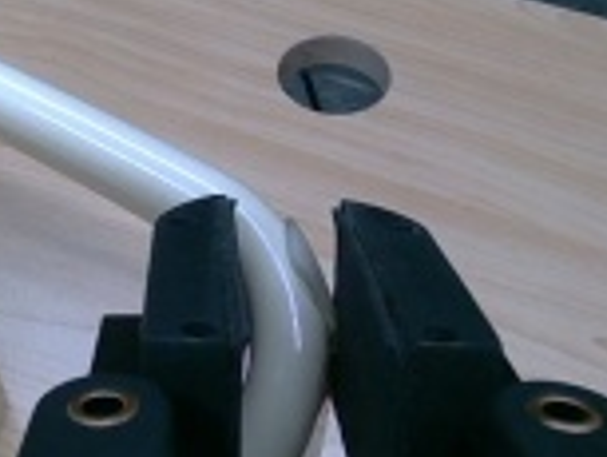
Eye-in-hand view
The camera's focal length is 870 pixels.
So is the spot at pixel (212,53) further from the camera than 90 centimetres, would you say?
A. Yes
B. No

B

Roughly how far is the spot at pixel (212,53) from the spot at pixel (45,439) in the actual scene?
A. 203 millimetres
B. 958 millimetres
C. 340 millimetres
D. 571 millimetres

C

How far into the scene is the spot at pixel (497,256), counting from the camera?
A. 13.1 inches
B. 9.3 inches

A

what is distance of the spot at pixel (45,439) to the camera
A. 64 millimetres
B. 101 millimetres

A

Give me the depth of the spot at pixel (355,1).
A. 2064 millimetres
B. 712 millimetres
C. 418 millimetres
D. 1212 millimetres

C

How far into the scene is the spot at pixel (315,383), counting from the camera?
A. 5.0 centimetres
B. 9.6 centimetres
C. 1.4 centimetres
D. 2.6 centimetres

B

